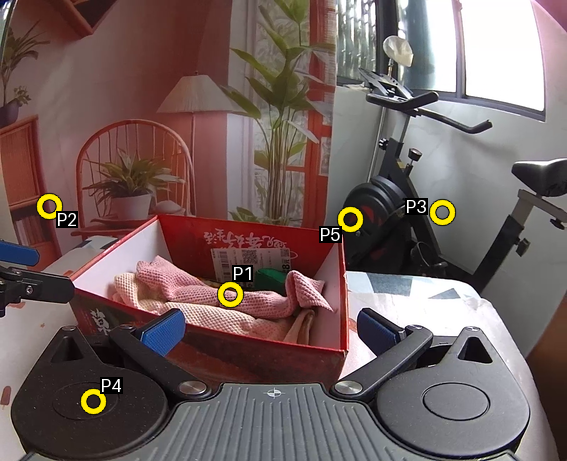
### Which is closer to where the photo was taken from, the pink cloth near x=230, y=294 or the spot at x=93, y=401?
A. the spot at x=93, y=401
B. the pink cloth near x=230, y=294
A. the spot at x=93, y=401

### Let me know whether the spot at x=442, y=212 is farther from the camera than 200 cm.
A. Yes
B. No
B. No

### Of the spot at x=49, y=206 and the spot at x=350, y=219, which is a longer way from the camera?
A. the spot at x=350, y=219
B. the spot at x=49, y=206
A. the spot at x=350, y=219

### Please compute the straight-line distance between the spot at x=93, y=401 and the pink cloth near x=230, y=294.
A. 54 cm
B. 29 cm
B. 29 cm

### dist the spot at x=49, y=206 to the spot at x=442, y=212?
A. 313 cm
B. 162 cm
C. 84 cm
B. 162 cm

